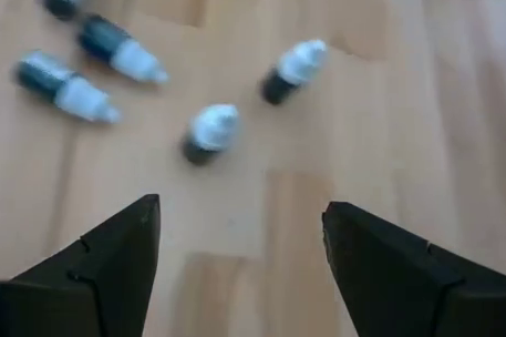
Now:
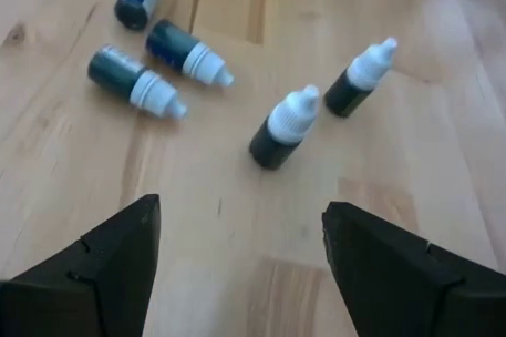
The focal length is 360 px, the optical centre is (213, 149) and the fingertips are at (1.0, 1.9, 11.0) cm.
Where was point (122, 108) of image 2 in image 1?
[53, 110]
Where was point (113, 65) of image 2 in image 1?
[41, 75]
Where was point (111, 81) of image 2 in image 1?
[40, 87]
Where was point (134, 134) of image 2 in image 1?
[66, 137]
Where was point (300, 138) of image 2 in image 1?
[222, 146]
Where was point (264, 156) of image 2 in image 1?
[193, 155]
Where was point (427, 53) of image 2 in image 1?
[374, 25]
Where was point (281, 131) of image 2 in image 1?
[204, 141]
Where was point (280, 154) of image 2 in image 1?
[207, 156]
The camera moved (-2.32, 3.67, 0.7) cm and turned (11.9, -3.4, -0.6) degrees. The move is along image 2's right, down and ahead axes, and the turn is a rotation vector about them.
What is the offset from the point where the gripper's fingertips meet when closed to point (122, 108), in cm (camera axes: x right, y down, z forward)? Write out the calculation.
Same point in image 1: (53, 110)
Lens distortion: small
Corrected for the turn = (53, 110) rotated by (-11.9, 3.4, 0.6) degrees = (78, 184)
Parallax in y = 184 - 108 = 76 px
Pixels from centre = 184 - 149 = 35 px
Depth = (focal length * move down - pixels from centre * move ahead) / parallax = (360 * 3.67 - 35 * 0.7) / 76 = (1321.2 - 24.5) / 76 = 1296.7 / 76 = 17.1 cm
Right of the camera = (x - centre x) * depth / focal length = (122 - 213) * 17.1 / 360 = -4.3 cm
Down from the camera = (y - centre y) * depth / focal length = (108 - 149) * 17.1 / 360 = -1.9 cm
Offset = (right, down, depth) - fingertips = (-4.3, -1.9, 17.1) - (1.0, 1.9, 11.0) = (-5.3, -3.8, 6.1) cm
Between the fingers? no
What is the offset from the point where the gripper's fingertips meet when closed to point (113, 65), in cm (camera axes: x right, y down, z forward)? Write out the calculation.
Same point in image 1: (41, 75)
Lens distortion: small
Corrected for the turn = (41, 75) rotated by (-11.9, 3.4, 0.6) degrees = (70, 150)
Parallax in y = 150 - 65 = 85 px
Pixels from centre = 150 - 149 = 1 px
Depth = (focal length * move down - pixels from centre * move ahead) / parallax = (360 * 3.67 - 1 * 0.7) / 85 = (1321.2 - 0.7) / 85 = 1320.5 / 85 = 15.5 cm
Right of the camera = (x - centre x) * depth / focal length = (113 - 213) * 15.5 / 360 = -4.3 cm
Down from the camera = (y - centre y) * depth / focal length = (65 - 149) * 15.5 / 360 = -3.6 cm
Offset = (right, down, depth) - fingertips = (-4.3, -3.6, 15.5) - (1.0, 1.9, 11.0) = (-5.3, -5.5, 4.5) cm
Between the fingers? no
